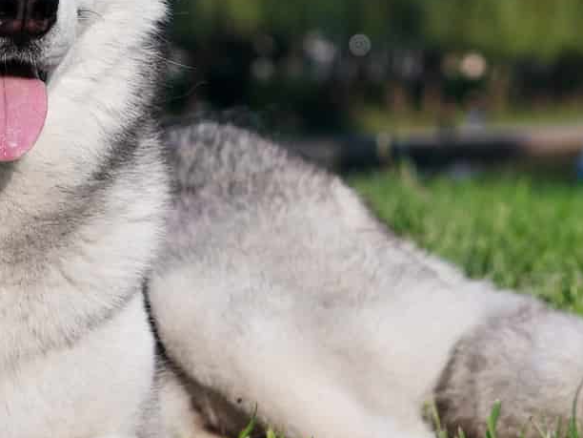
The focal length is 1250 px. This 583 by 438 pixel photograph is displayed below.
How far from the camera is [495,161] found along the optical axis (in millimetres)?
32990

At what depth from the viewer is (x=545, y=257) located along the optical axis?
593cm

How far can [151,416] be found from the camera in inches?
127

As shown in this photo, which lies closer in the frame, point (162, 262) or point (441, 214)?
point (162, 262)

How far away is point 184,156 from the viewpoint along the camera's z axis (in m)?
4.20

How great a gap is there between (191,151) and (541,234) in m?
2.93

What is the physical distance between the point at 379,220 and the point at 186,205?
2.40 feet

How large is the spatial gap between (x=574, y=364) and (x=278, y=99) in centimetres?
3073

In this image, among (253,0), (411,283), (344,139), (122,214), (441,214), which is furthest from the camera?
(344,139)

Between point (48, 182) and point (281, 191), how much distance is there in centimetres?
106

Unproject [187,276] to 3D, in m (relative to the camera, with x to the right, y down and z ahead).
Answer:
(-0.30, 0.16, 3.58)

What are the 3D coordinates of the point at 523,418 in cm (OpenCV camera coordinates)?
(62, 53, 345)

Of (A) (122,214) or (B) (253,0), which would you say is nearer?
(A) (122,214)

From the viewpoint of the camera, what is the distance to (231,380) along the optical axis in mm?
3472

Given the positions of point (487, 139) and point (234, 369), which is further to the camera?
point (487, 139)

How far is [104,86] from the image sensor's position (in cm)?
315

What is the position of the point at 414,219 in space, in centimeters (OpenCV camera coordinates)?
(65, 0, 673)

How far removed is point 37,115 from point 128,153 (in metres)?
0.37

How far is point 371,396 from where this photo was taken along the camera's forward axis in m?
3.51

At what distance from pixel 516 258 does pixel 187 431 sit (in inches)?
107

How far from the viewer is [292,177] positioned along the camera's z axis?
407 cm

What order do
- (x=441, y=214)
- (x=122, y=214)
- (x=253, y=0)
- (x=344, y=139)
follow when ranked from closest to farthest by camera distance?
(x=122, y=214) < (x=441, y=214) < (x=253, y=0) < (x=344, y=139)

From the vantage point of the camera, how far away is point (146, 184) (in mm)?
3294
